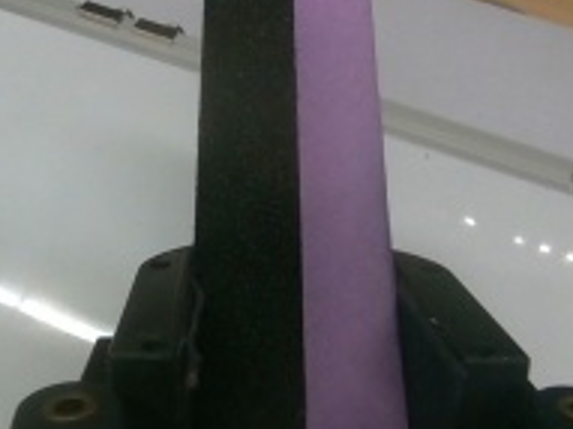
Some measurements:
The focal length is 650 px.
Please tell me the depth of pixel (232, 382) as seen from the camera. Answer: 8.7 cm
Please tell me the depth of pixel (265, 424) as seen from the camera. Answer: 8.5 cm
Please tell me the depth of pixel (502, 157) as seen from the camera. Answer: 26.6 cm
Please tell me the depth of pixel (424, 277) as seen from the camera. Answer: 9.6 cm
